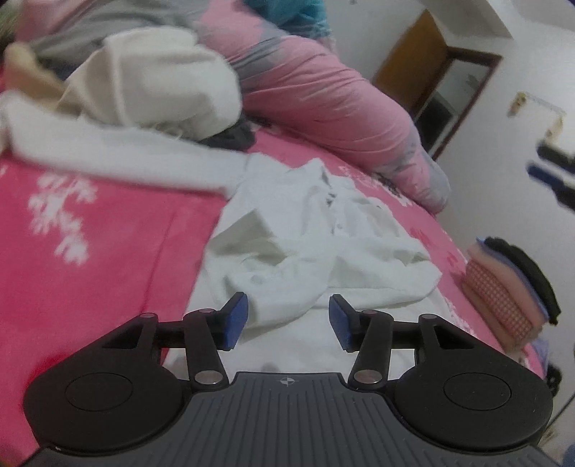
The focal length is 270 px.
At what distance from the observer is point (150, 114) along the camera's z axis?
0.997ft

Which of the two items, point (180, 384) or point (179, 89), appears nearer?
point (180, 384)

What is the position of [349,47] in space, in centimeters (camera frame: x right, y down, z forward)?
(50.7, -163.4, 186.2)

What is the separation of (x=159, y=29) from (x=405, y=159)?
87.9 centimetres

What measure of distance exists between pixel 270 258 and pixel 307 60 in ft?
1.83

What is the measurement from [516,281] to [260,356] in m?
0.59

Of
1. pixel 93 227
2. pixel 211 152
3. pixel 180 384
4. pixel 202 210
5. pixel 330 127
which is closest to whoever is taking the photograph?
pixel 180 384

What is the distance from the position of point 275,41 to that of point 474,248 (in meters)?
0.70

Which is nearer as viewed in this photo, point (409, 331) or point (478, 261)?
point (409, 331)

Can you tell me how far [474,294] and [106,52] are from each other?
2.779 ft

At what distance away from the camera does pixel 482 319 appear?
0.51m

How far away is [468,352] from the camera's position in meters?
0.06

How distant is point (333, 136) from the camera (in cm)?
73.4

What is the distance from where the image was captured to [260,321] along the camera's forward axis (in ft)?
0.62

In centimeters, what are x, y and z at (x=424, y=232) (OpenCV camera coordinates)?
(41.9, -1.7, 77.3)

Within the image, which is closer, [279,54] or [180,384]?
[180,384]

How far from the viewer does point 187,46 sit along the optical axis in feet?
0.96

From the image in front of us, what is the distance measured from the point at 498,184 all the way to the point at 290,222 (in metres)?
1.71

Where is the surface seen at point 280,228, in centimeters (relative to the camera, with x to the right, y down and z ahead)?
(-1.2, -1.2, 33.5)

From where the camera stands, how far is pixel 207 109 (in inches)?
14.19

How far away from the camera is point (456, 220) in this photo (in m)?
1.60

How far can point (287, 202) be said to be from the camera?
1.325ft

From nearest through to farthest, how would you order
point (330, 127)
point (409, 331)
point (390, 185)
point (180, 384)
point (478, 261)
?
point (180, 384)
point (409, 331)
point (478, 261)
point (330, 127)
point (390, 185)
